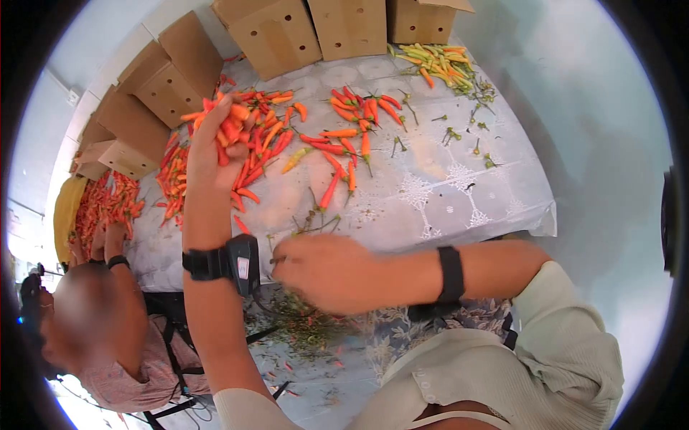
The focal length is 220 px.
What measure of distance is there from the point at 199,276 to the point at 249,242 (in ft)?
0.245

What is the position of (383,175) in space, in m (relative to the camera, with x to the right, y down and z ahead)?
(0.058, -0.069, 0.325)

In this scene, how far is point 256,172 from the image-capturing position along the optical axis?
0.350m

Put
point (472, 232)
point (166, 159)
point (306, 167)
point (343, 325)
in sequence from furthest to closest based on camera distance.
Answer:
point (343, 325) → point (166, 159) → point (306, 167) → point (472, 232)

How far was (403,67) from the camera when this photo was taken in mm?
381

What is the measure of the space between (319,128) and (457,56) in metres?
0.380

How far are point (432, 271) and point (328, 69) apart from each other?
45.6 centimetres

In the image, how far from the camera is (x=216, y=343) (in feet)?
0.633

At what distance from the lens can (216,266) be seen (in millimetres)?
219

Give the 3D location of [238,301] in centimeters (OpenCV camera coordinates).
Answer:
(-13.0, 9.7, 23.5)

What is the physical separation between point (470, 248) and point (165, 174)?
623 mm

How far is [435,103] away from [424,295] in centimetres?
34.1

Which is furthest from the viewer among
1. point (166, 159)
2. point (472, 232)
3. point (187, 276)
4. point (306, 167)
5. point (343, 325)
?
point (343, 325)

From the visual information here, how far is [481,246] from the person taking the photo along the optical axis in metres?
0.203

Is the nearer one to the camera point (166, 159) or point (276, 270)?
point (276, 270)

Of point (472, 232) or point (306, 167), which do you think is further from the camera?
point (306, 167)

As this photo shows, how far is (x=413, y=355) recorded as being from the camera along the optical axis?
349 millimetres

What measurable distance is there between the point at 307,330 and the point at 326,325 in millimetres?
103

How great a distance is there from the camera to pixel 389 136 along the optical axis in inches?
13.46

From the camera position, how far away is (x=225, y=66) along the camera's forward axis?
50.4 cm

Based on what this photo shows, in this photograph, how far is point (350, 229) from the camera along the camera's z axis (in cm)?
31.5

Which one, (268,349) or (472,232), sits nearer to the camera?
(472,232)

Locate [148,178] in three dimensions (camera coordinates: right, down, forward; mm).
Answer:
(-512, -113, 398)
